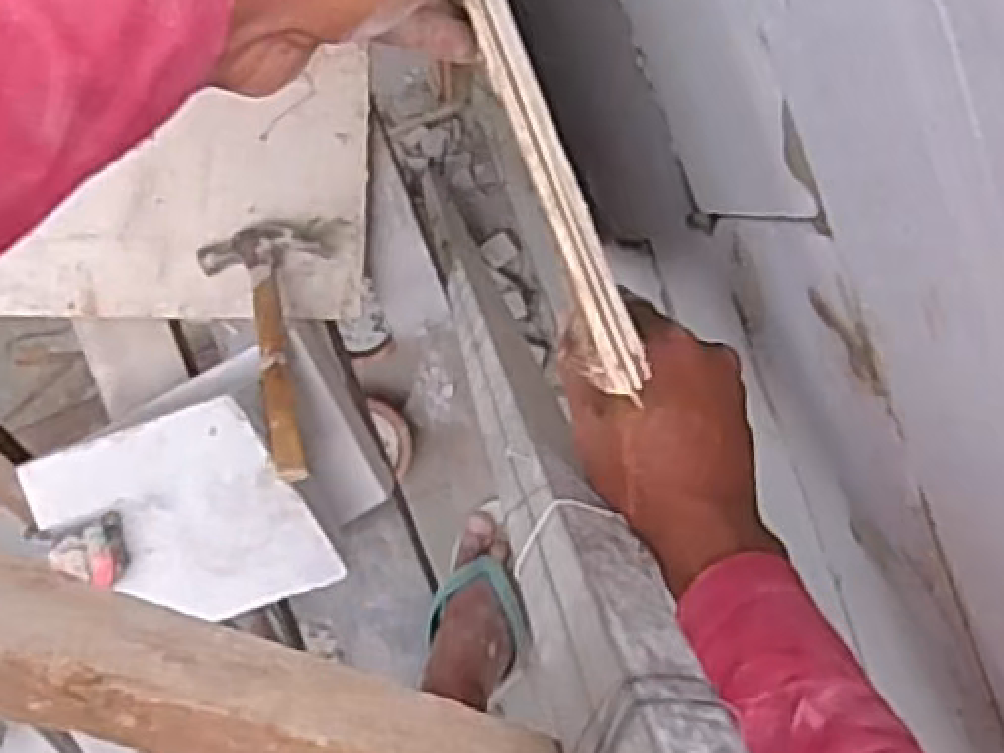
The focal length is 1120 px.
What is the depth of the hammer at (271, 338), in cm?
109.6
